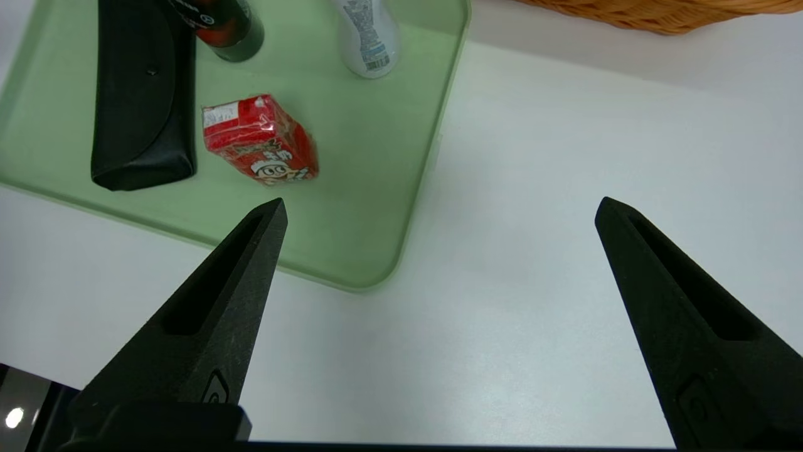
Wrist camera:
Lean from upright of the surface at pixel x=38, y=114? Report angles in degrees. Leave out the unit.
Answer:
90
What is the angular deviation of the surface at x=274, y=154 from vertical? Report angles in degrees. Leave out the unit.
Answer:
6
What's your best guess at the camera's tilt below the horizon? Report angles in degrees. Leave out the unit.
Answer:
81
